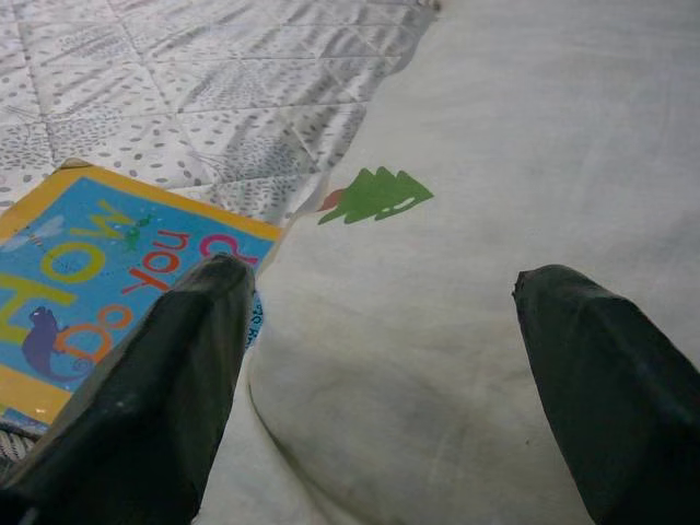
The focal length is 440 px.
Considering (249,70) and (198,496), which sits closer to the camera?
(198,496)

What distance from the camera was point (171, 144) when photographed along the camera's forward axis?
0.38 meters

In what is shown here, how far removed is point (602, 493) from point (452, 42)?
27.9cm

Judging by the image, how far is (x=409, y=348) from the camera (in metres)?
0.14

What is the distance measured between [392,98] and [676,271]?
0.18m

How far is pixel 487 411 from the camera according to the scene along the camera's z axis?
0.442 ft

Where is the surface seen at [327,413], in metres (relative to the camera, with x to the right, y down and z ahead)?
(-0.008, 0.055, 0.160)

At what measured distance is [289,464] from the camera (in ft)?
0.58

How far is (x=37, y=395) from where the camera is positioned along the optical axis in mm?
212

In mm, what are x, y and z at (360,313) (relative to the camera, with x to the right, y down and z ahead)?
(3, 19, 156)

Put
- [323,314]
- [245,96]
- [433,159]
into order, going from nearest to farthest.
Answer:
1. [323,314]
2. [433,159]
3. [245,96]

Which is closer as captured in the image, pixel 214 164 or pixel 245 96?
pixel 214 164

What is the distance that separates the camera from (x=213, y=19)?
57.7cm

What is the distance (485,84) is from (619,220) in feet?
0.36

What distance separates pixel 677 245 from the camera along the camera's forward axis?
5.56 inches

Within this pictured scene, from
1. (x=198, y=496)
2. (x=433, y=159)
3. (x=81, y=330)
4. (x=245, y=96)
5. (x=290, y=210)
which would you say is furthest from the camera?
(x=245, y=96)

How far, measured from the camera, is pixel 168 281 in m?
0.27

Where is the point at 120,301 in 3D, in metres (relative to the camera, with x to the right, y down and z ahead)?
(-0.132, 0.024, 0.256)

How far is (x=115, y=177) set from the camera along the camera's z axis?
1.074 feet

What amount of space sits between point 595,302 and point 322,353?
102 mm

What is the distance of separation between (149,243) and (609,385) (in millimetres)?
283

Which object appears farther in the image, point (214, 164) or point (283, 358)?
point (214, 164)

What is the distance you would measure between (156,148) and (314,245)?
24.8 centimetres
